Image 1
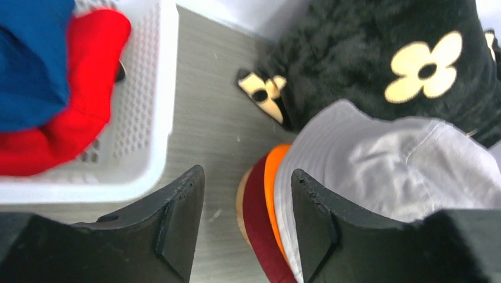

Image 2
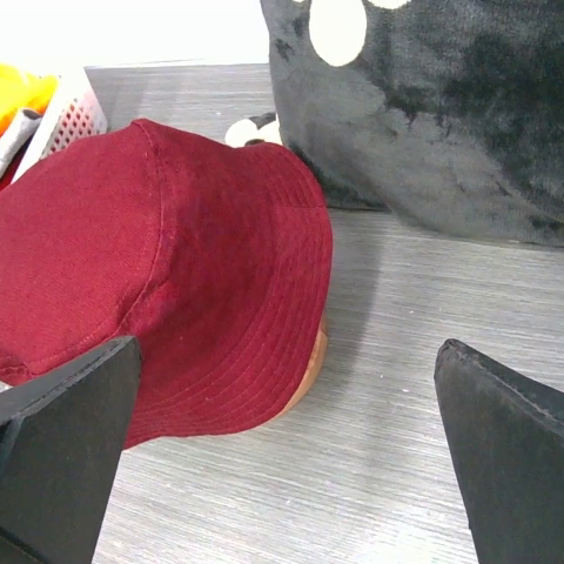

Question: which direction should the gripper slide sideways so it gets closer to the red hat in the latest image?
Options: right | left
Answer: left

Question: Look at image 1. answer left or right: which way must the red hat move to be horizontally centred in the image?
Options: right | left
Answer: right

